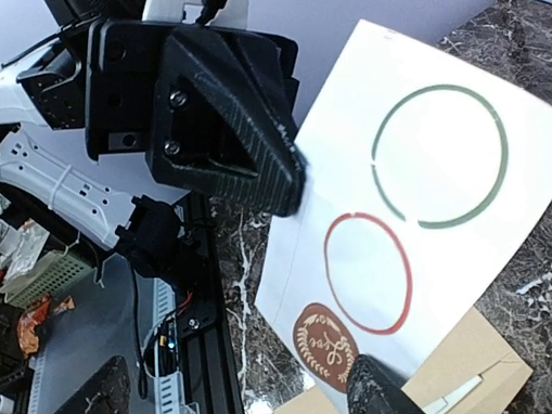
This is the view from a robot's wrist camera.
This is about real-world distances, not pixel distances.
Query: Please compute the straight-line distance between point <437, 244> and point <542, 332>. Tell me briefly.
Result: Straight line: 28.2 cm.
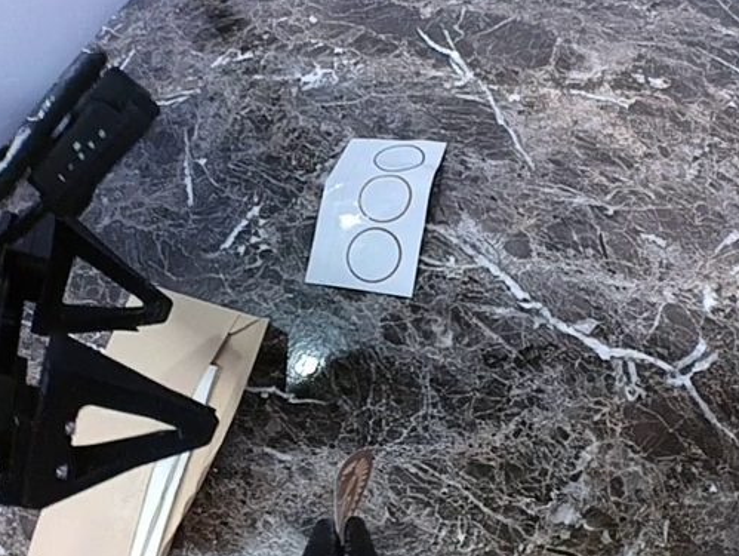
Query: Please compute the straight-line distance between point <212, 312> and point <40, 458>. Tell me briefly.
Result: Straight line: 18.3 cm.
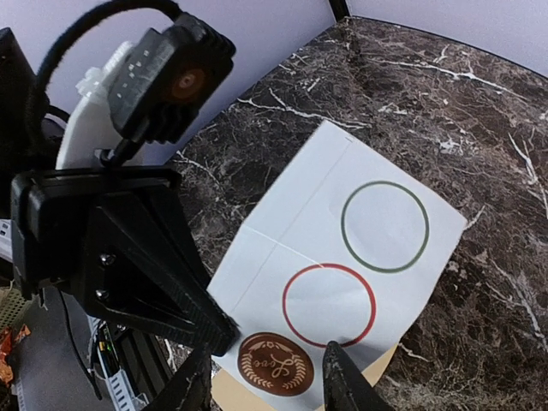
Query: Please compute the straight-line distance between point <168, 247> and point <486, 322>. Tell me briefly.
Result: Straight line: 28.8 cm.
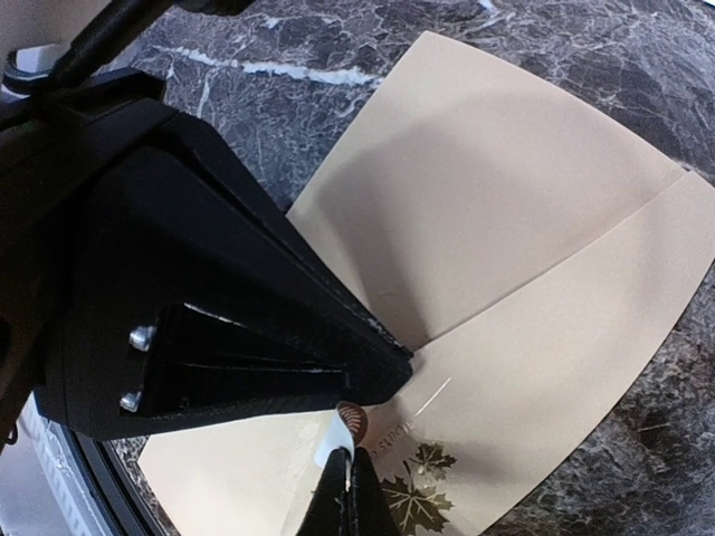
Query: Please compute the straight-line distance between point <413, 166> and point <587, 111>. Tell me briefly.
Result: Straight line: 5.3 cm.
